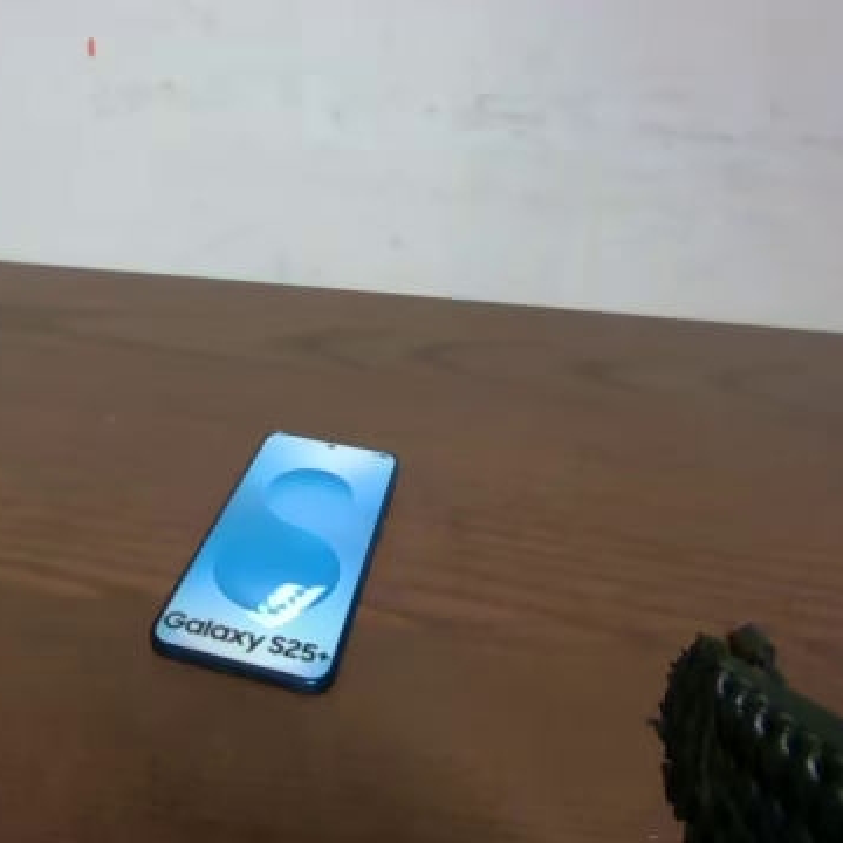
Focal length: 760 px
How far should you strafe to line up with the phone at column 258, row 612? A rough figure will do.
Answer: My estimate is 2 cm left.
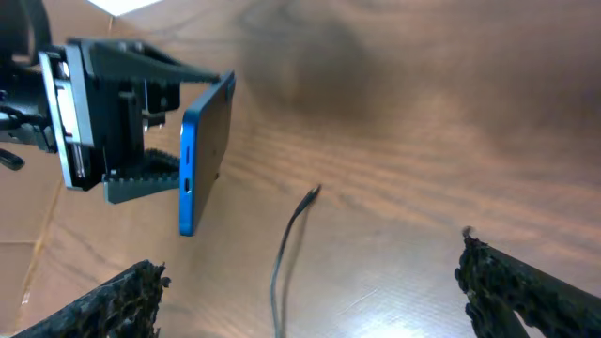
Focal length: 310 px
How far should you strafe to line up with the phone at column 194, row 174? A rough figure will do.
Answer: My estimate is 5 cm left.
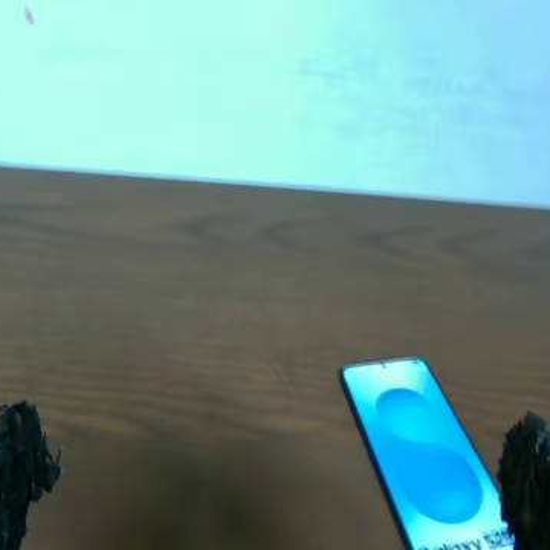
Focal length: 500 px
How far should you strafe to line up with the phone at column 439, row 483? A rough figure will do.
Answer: My estimate is 11 cm right.
